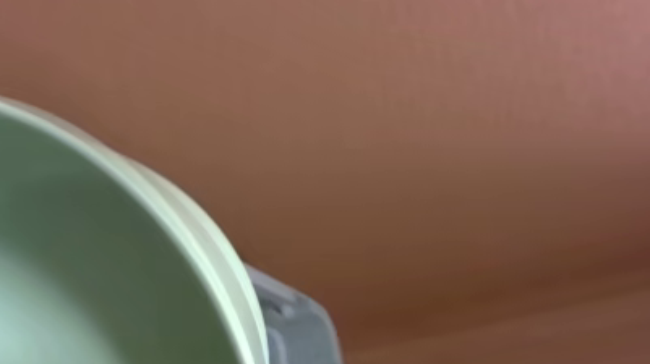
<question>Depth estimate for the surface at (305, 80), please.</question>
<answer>~27 cm</answer>
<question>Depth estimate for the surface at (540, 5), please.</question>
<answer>~26 cm</answer>
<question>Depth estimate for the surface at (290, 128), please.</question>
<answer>~30 cm</answer>
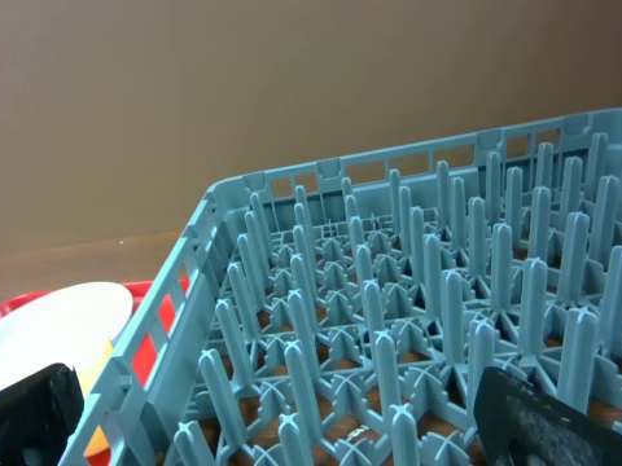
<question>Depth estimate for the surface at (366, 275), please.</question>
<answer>~39 cm</answer>
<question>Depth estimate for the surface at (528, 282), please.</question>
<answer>~30 cm</answer>
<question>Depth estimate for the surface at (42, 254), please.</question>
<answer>~68 cm</answer>
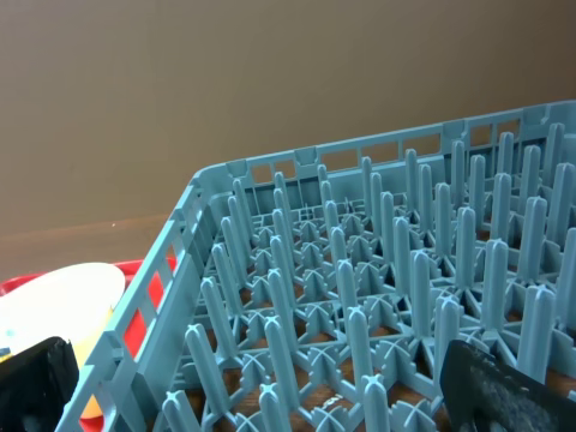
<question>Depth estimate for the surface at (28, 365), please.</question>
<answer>~7 cm</answer>
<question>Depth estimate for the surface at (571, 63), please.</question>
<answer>~56 cm</answer>
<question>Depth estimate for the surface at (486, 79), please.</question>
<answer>~57 cm</answer>
